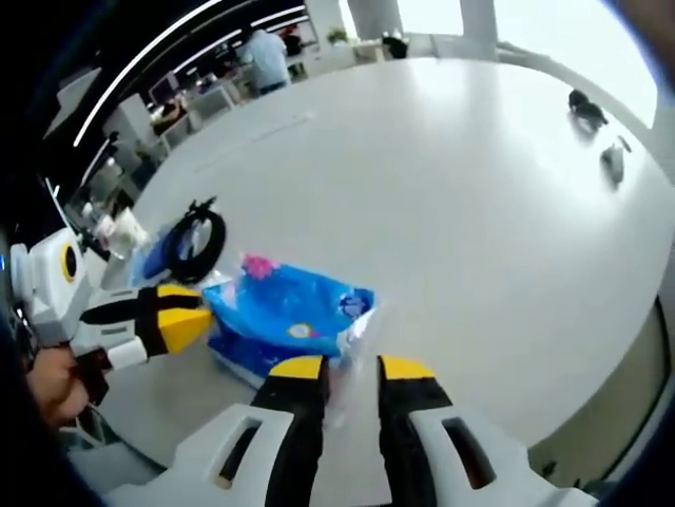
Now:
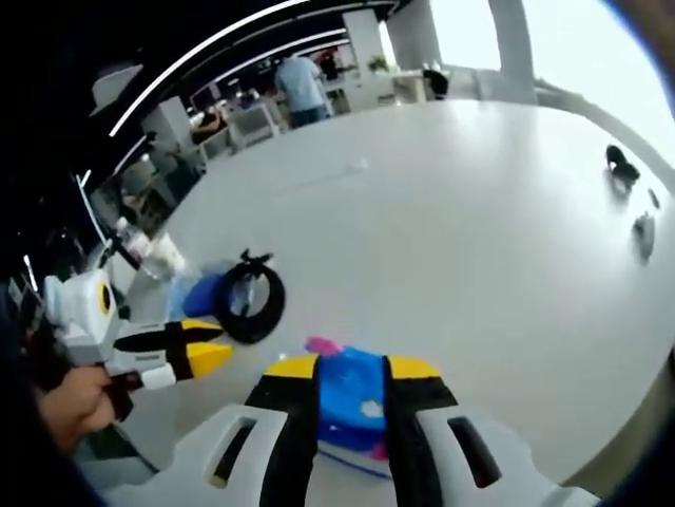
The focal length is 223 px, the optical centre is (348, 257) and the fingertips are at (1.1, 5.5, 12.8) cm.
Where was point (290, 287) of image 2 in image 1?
[233, 226]
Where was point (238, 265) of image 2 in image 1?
[186, 215]
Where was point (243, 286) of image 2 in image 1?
[190, 234]
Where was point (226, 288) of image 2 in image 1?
[176, 240]
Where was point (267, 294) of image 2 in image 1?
[209, 233]
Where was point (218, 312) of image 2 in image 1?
[169, 262]
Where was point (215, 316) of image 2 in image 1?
[168, 268]
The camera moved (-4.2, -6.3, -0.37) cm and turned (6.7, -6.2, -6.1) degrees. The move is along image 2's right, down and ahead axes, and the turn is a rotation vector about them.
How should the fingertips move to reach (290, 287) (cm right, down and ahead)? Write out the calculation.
Match in image 1: (233, 226)
Lens distortion: too large to triangulate
Estimated depth ≈ 27.9 cm
Right of the camera ≈ -7.4 cm
Down from the camera ≈ 3.9 cm
From the fingertips = (right, down, depth) − fingertips = (-7.4, 3.9, 27.9) − (1.1, 5.5, 12.8) = (-8.5, -1.6, 15.1) cm
Would closing now pinch that exact spot? no
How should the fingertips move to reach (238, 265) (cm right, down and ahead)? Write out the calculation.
Match in image 1: (186, 215)
Lens distortion: too large to triangulate
Estimated depth ≈ 28.9 cm
Right of the camera ≈ -15.4 cm
Down from the camera ≈ 1.2 cm
From the fingertips = (right, down, depth) − fingertips = (-15.4, 1.2, 28.9) − (1.1, 5.5, 12.8) = (-16.5, -4.3, 16.1) cm
Would closing now pinch that exact spot? no
